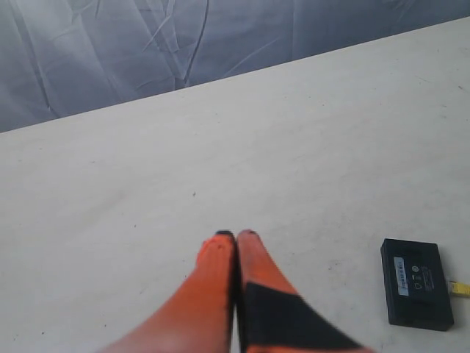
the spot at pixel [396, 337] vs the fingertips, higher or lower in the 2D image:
lower
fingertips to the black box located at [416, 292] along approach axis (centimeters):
18.6
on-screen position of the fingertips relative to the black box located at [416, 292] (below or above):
above
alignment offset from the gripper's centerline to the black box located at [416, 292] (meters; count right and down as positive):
[0.175, 0.172]
